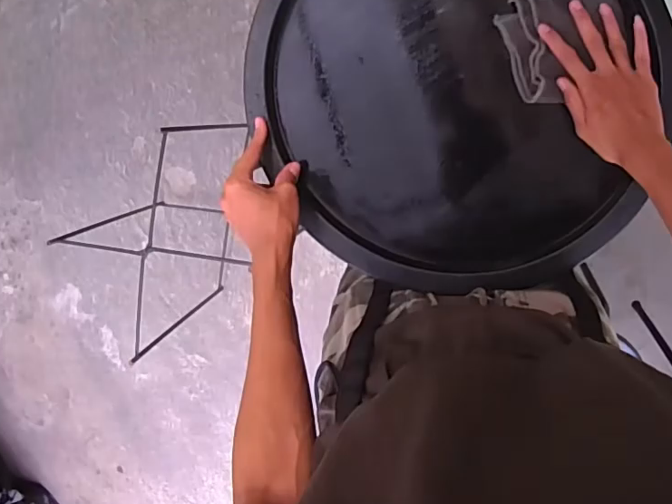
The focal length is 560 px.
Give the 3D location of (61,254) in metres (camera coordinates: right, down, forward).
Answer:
(-0.875, 0.001, 1.619)

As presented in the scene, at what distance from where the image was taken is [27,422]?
1848 mm

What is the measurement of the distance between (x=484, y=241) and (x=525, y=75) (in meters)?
0.207

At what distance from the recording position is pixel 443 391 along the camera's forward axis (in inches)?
13.86

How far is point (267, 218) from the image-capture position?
0.530m

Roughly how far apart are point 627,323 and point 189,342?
1.210 metres

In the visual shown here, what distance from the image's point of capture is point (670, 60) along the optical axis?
0.492 meters

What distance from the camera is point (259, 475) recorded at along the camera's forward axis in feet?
1.274

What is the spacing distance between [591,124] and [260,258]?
345 mm

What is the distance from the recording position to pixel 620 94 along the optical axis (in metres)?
0.486

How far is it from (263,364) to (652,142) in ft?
1.338

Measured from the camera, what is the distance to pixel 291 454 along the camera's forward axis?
406mm

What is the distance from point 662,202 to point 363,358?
0.312 metres

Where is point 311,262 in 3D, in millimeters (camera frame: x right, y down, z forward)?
(-65, 26, 1469)

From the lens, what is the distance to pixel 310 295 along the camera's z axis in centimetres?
144.9

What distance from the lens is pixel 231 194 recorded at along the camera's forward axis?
552 millimetres

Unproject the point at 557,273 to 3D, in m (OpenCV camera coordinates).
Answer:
(0.240, 0.023, 0.574)

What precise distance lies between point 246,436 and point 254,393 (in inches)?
1.47
